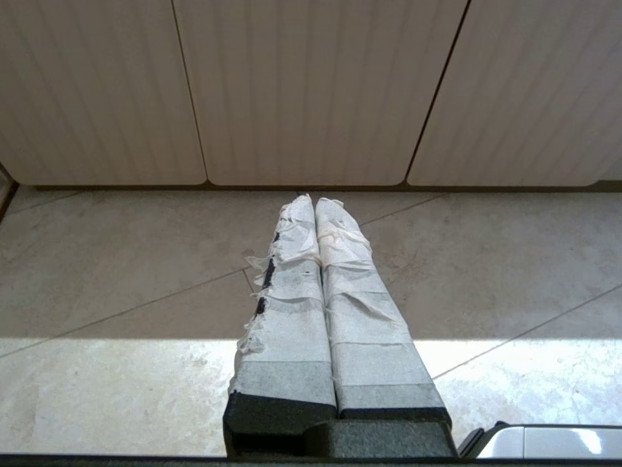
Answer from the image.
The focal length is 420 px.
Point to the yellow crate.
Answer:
Not in the image
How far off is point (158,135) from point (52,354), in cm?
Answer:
45.3 cm
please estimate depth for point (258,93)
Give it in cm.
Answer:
73.9 cm
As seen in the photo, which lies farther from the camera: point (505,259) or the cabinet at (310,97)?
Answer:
Point (505,259)
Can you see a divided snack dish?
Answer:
No
